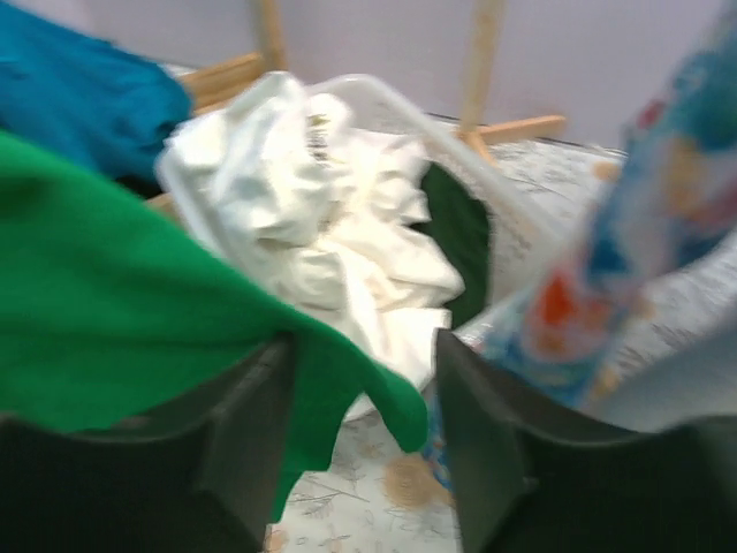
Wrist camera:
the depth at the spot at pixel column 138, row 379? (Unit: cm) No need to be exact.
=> 16
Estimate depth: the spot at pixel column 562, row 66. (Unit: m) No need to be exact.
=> 0.56
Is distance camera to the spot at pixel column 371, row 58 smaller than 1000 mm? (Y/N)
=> Y
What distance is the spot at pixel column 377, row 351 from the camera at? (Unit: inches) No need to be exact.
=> 12
